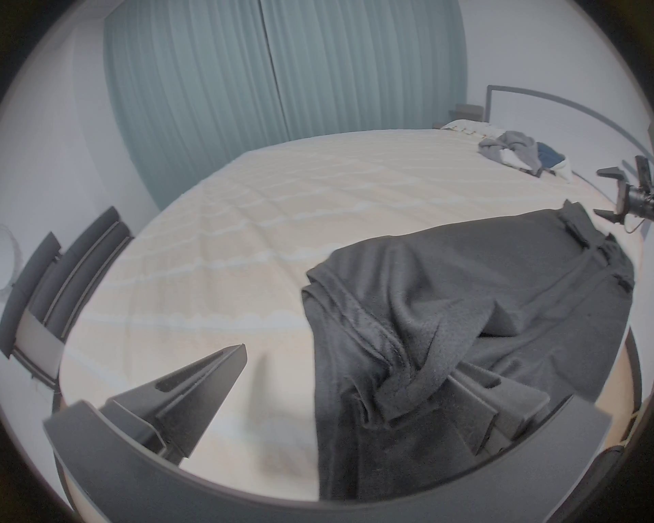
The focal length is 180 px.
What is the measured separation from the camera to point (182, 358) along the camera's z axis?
109mm

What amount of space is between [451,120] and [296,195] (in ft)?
6.52

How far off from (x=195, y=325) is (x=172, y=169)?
6.634 feet

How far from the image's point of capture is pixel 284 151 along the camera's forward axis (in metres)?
0.68

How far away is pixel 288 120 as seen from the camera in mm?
1148

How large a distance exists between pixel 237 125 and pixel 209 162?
0.43m

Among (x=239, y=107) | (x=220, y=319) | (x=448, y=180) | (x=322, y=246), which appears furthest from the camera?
(x=239, y=107)

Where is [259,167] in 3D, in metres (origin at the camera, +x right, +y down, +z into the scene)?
(-0.225, -0.319, 0.533)

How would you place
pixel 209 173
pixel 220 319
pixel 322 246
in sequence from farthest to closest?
pixel 209 173, pixel 322 246, pixel 220 319

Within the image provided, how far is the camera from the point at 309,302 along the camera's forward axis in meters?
0.13

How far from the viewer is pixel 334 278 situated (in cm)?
13.6

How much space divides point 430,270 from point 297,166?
0.44 metres

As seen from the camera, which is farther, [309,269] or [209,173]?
[209,173]

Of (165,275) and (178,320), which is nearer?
(178,320)

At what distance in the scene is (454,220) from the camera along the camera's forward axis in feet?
0.61

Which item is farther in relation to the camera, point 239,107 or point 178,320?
point 239,107

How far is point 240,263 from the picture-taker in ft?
0.60

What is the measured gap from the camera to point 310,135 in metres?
1.24

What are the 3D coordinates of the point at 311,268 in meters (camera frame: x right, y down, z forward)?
(-0.012, 0.006, 0.151)

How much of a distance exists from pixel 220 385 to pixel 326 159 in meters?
0.51

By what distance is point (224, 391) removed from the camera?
2.63 inches

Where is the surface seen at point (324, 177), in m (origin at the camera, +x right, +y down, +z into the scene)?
(-0.003, -0.170, 0.337)

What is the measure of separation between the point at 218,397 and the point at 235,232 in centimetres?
21.6
